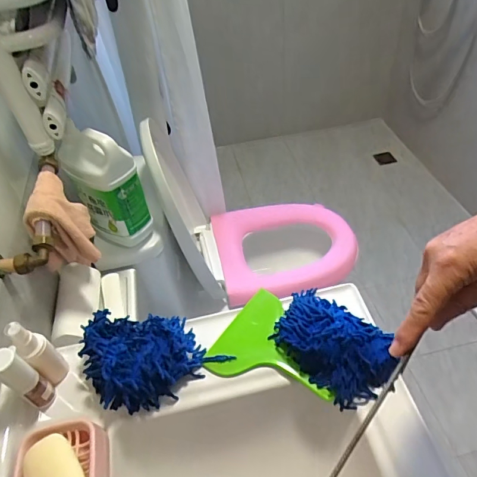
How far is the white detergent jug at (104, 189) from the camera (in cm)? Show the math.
Opposite edges: (86, 128), (137, 264)
True size ≈ 28.4 cm
Size in the image = √((137 − 86)² + (264 − 128)²) = 145 px
Focal length ≈ 400 px
Distance = focal length × true size ÷ size in the image = 400 × 28.4 ÷ 145 = 78.3 cm
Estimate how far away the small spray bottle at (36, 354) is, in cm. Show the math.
Opposite edges: (7, 324), (66, 377)
True size ≈ 9.5 cm
Size in the image = √((66 − 7)² + (377 − 324)²) = 79 px
Distance = focal length × true size ÷ size in the image = 400 × 9.5 ÷ 79 = 48.1 cm
